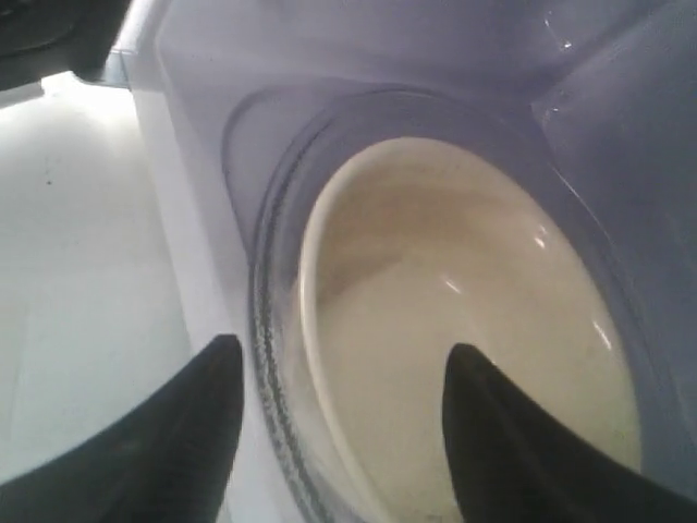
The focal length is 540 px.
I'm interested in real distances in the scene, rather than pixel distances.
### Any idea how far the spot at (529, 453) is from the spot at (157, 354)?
149 millimetres

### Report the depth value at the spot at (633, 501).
65 millimetres

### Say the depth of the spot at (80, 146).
214 millimetres

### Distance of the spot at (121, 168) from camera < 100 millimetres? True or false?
false

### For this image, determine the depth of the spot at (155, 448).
73 millimetres

